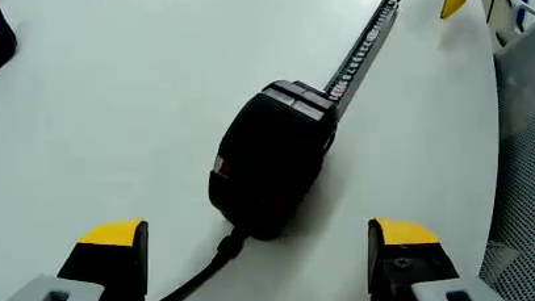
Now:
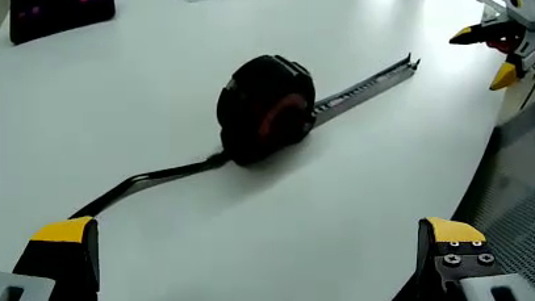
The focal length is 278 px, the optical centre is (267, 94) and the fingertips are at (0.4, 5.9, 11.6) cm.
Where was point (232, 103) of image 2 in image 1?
[230, 185]
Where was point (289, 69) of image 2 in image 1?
[306, 109]
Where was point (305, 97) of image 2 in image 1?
[329, 135]
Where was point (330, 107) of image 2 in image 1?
[335, 99]
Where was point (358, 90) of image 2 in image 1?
[354, 61]
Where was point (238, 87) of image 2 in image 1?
[233, 168]
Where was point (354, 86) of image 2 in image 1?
[347, 57]
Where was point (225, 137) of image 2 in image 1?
[231, 218]
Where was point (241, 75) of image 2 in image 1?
[232, 145]
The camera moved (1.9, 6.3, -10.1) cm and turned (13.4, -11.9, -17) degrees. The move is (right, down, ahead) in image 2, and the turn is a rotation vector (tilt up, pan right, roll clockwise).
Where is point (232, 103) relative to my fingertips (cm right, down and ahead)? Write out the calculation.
Same point in image 1: (230, 185)
Lens distortion: small
With the camera's turn undone = (230, 185) rotated by (-13.4, 11.9, 17) degrees = (249, 253)
Parallax in y = 253 - 103 = 150 px
Pixels from centre = 253 - 94 = 159 px
Depth = (focal length × move down - pixels from centre × move ahead) / parallax = (278 × 6.3 - 159 × (-10.1)) / 150 = (1751.4 - (-1605.9)) / 150 = 3357.3 / 150 = 22.4 cm
Right of the camera = (x - centre x) × depth / focal length = (232 - 267) × 22.4 / 278 = -2.8 cm
Down from the camera = (y - centre y) × depth / focal length = (103 - 94) × 22.4 / 278 = 0.7 cm
Offset = (right, down, depth) - fingertips = (-2.8, 0.7, 22.4) - (0.4, 5.9, 11.6) = (-3.2, -5.2, 10.8) cm
Between the fingers? no
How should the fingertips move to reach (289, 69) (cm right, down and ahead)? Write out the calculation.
Same point in image 1: (306, 109)
Lens distortion: small
With the camera's turn undone = (306, 109) rotated by (-13.4, 11.9, 17) degrees = (353, 199)
Parallax in y = 199 - 69 = 130 px
Pixels from centre = 199 - 94 = 105 px
Depth = (focal length × move down - pixels from centre × move ahead) / parallax = (278 × 6.3 - 105 × (-10.1)) / 130 = (1751.4 - (-1060.5)) / 130 = 2811.9 / 130 = 21.6 cm
Right of the camera = (x - centre x) × depth / focal length = (289 - 267) × 21.6 / 278 = 1.7 cm
Down from the camera = (y - centre y) × depth / focal length = (69 - 94) × 21.6 / 278 = -1.9 cm
Offset = (right, down, depth) - fingertips = (1.7, -1.9, 21.6) - (0.4, 5.9, 11.6) = (1.3, -7.8, 10.0) cm
Between the fingers? no
